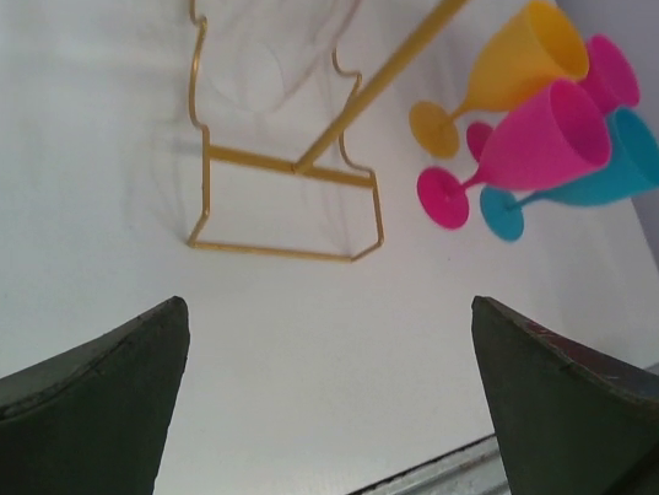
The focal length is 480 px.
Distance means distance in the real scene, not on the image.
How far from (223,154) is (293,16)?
0.231m

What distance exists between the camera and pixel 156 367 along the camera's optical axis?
0.398 feet

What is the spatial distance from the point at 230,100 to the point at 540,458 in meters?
0.392

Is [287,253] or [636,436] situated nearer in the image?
[636,436]

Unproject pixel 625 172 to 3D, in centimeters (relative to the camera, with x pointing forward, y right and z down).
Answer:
(42.4, 26.7, -6.8)

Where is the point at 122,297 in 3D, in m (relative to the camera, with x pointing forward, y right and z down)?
(0.328, -0.142, 0.034)

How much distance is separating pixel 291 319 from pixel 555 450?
30.4cm

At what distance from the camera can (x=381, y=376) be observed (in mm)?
413

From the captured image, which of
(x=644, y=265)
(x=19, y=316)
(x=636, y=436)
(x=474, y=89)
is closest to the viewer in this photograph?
(x=636, y=436)

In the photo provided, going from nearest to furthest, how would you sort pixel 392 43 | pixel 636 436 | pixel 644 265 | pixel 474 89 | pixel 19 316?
1. pixel 636 436
2. pixel 19 316
3. pixel 474 89
4. pixel 392 43
5. pixel 644 265

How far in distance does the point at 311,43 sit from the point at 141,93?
0.196 meters

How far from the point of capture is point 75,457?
0.277 ft

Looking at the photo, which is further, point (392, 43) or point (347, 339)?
point (392, 43)

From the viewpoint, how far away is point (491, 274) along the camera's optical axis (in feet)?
1.731

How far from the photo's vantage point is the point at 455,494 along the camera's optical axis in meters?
0.413

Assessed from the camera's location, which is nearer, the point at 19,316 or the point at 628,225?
the point at 19,316

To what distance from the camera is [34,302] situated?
0.301 metres

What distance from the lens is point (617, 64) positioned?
1.579ft

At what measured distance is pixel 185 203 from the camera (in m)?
0.373

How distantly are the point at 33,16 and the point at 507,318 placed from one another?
1.330 ft

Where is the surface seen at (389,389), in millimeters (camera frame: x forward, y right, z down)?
(414, 52, 124)

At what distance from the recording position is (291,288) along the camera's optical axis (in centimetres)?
39.6
